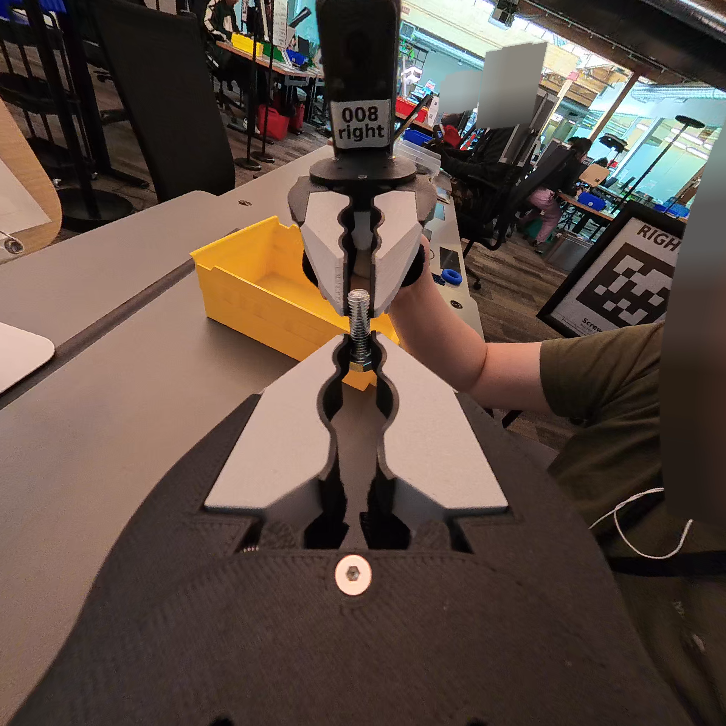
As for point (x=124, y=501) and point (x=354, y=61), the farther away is point (x=124, y=501).
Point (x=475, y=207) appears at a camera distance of two thousand seven millimetres.
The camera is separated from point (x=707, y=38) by four thousand two millimetres.
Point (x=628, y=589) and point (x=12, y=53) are four thousand one hundred fifty-seven millimetres apart.
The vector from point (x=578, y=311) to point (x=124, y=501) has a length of nine hundred thirty-three millimetres.
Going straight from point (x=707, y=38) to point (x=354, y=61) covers seven thousand two hundred six millimetres.
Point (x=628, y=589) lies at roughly two hundred ninety-five millimetres from the camera.
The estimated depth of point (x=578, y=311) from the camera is seven hundred sixty-three millimetres.
